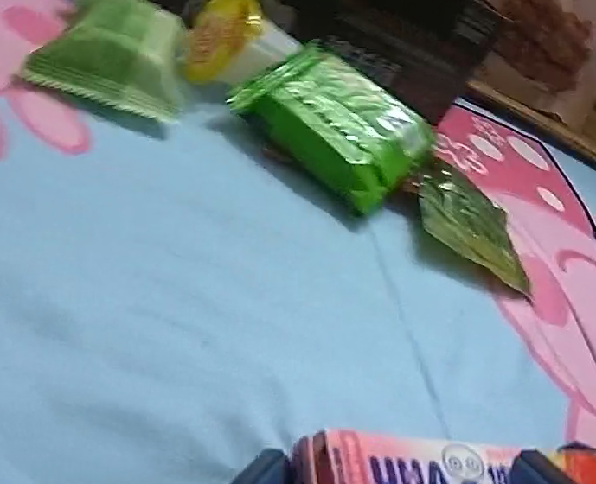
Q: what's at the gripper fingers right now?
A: a long pink pack with printed lettering
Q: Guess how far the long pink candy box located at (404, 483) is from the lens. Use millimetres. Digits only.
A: 140
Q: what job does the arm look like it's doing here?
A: It seems to be picking up or moving packaged snacks on a cloth.
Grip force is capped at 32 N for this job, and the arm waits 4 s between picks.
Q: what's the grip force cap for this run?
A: The grip force is capped at 32 N.
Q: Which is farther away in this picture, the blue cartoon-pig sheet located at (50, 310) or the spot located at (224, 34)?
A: spot located at (224, 34)
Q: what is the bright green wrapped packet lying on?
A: It's on the light blue and pink patterned cloth, in front of a dark box.
